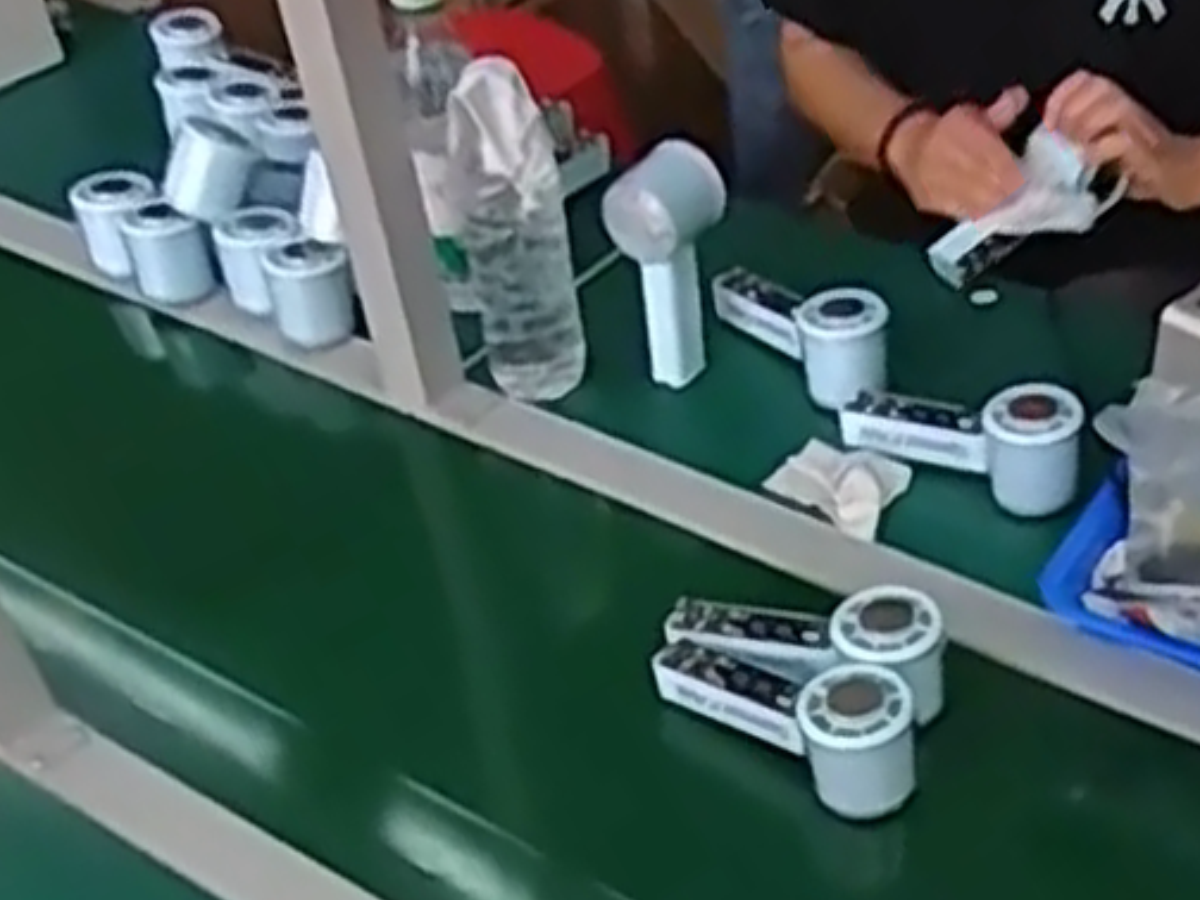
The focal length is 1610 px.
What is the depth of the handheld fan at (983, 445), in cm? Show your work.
Edge pixels: (839, 430), (1083, 430)
Real size ≈ 14.8 cm
Apparent size = 1083 - 839 = 244 px
Depth = focal length × real size / apparent size = 1610 × 14.8 / 244 = 97.7 cm
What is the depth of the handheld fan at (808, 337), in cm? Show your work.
Edge pixels: (715, 311), (890, 312)
Real size ≈ 11.5 cm
Apparent size = √((890 - 715)² + (312 - 311)²) = 175 px
Depth = focal length × real size / apparent size = 1610 × 11.5 / 175 = 105.8 cm
